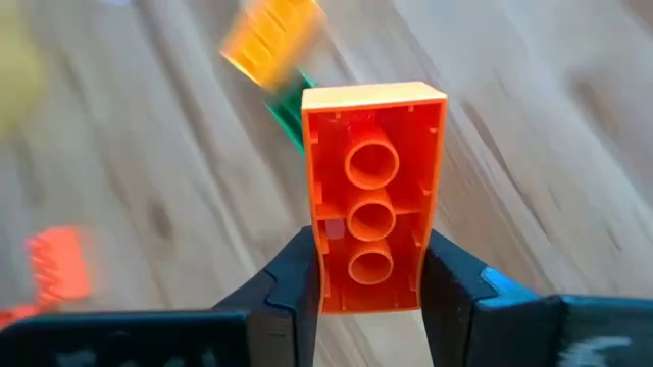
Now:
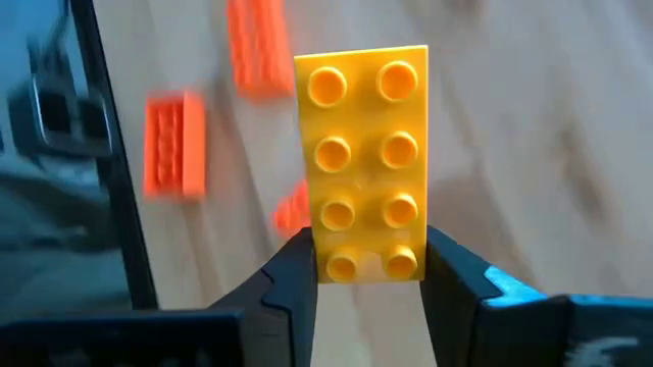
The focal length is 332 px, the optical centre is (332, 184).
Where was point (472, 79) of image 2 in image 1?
[174, 284]
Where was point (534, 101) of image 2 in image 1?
[205, 300]
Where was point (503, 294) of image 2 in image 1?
on the gripper
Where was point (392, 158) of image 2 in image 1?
moved
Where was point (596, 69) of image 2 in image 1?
[231, 280]
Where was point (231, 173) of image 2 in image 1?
hidden
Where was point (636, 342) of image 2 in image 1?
on the gripper
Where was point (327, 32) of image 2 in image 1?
[99, 248]
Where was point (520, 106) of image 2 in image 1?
[199, 304]
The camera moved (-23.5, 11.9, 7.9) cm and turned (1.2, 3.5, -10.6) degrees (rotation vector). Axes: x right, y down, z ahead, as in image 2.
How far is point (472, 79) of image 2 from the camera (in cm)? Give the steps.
In image 1: (174, 284)
Lens distortion: small
Without the rotation = (174, 284) rotated by (-1.2, -3.5, 10.6) degrees = (130, 261)
Disparity in x = 130 - 472 = -342 px
Pixels from centre = 130 - 332 = -202 px
Depth = (focal length * move right - pixels from centre * move ahead) / disparity = (332 * (-23.5) - (-202) * 7.9) / (-342) = (-7802 - (-1595.8)) / (-342) = -6206.2 / (-342) = 18.1 cm
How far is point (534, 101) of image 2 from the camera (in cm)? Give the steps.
In image 1: (205, 300)
Lens distortion: small
Without the rotation = (205, 300) rotated by (-1.2, -3.5, 10.6) degrees = (160, 283)
Disparity in x = 160 - 534 = -374 px
Pixels from centre = 160 - 332 = -172 px
Depth = (focal length * move right - pixels from centre * move ahead) / disparity = (332 * (-23.5) - (-172) * 7.9) / (-374) = (-7802 - (-1358.8)) / (-374) = -6443.2 / (-374) = 17.2 cm
